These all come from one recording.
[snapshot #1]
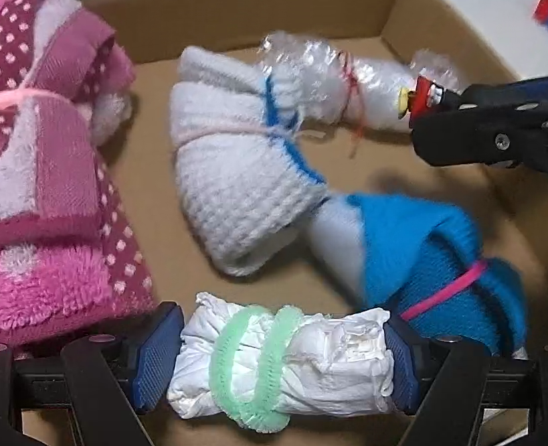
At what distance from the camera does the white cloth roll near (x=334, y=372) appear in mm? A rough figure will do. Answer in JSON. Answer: {"answer_mm": 116}
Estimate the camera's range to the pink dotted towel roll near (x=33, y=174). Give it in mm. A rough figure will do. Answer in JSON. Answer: {"answer_mm": 125}
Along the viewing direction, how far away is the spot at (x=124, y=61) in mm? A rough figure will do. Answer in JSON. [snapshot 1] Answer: {"answer_mm": 199}
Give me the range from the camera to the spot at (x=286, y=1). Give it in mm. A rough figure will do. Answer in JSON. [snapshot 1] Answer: {"answer_mm": 250}
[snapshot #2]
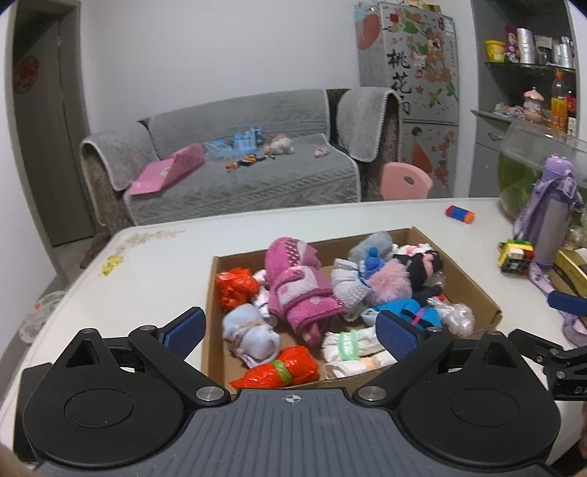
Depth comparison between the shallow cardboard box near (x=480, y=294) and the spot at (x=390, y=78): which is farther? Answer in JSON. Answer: {"answer": "spot at (x=390, y=78)"}
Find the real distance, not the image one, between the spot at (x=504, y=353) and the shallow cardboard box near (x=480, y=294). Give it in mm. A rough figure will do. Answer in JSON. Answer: {"answer_mm": 254}
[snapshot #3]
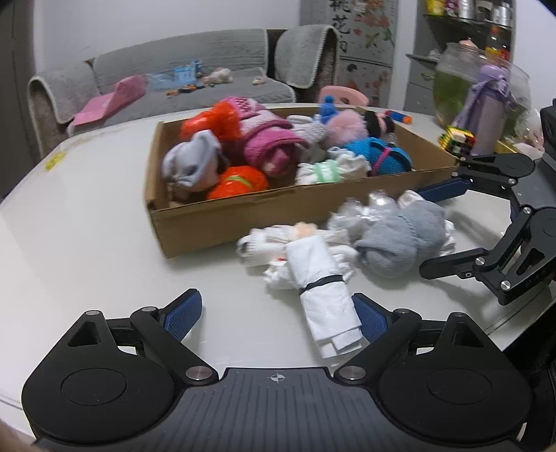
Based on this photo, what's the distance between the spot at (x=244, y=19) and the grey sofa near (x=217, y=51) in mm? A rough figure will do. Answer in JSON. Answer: {"answer_mm": 337}
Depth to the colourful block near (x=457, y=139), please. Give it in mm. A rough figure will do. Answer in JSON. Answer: {"answer_mm": 352}
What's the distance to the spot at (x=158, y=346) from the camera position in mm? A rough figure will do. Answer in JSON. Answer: {"answer_mm": 70}
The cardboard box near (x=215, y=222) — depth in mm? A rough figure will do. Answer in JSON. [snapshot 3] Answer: {"answer_mm": 184}
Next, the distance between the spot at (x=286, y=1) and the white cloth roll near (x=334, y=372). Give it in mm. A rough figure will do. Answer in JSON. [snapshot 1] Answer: {"answer_mm": 203}
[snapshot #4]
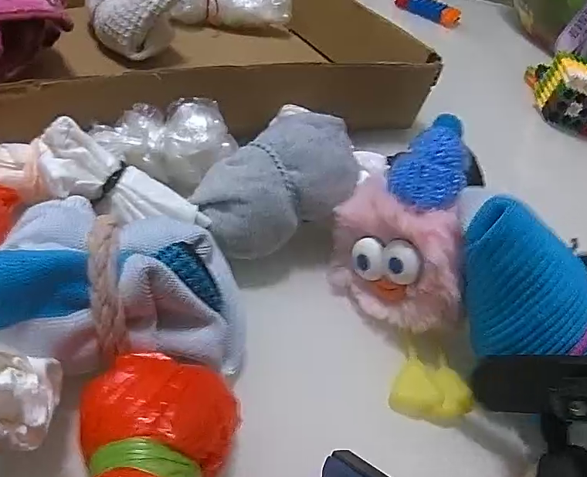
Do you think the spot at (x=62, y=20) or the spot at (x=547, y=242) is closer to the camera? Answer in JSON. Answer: {"answer": "spot at (x=547, y=242)"}
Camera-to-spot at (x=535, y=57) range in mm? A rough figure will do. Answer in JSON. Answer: {"answer_mm": 575}
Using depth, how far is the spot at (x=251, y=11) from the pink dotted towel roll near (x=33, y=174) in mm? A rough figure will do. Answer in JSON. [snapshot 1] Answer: {"answer_mm": 165}
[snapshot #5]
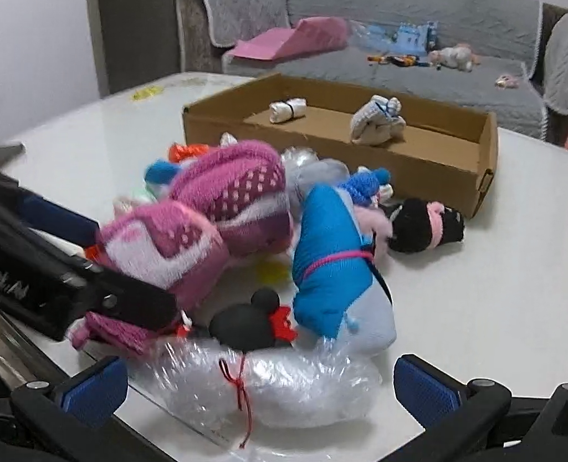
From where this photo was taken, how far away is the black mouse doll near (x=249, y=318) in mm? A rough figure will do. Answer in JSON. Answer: {"answer_mm": 195}
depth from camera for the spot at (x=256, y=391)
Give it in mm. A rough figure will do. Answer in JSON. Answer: {"answer_mm": 165}
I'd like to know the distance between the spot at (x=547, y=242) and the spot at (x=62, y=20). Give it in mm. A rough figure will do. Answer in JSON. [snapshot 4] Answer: {"answer_mm": 241}
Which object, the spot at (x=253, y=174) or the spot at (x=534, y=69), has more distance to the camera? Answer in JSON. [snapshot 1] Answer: {"answer": "spot at (x=534, y=69)"}
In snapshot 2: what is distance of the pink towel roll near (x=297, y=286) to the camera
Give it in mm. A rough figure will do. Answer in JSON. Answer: {"answer_mm": 298}
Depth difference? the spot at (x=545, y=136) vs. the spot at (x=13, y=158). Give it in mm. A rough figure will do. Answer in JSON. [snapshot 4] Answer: {"answer_mm": 208}
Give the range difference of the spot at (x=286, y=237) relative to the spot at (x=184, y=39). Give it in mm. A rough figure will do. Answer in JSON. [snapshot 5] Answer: {"answer_mm": -1291}
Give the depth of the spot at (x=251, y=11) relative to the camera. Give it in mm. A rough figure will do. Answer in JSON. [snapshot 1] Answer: {"answer_mm": 247}
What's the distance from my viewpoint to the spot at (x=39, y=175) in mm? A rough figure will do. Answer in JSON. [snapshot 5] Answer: {"answer_mm": 424}
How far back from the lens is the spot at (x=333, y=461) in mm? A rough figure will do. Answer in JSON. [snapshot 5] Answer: {"answer_mm": 164}
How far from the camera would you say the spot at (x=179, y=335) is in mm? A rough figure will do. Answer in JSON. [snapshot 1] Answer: {"answer_mm": 137}
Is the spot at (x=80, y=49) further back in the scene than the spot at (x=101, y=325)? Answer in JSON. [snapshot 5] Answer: {"answer": true}
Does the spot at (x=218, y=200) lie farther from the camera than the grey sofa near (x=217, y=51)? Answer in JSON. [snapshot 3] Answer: {"answer": false}
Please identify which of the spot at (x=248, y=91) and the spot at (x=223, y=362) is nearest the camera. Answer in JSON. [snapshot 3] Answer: {"answer": "spot at (x=223, y=362)"}
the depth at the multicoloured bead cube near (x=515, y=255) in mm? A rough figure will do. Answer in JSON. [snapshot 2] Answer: {"answer_mm": 334}
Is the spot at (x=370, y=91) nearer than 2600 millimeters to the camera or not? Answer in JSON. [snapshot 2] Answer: {"answer": true}
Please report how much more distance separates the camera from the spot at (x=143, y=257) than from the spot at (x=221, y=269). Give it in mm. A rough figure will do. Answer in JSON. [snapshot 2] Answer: {"answer_mm": 110}
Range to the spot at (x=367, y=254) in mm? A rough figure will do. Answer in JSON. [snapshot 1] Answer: {"answer_mm": 162}
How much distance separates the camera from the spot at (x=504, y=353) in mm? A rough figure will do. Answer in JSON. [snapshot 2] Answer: {"answer_mm": 71}
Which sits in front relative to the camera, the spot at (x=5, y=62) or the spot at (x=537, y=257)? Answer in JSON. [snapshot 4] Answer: {"answer": "spot at (x=537, y=257)"}
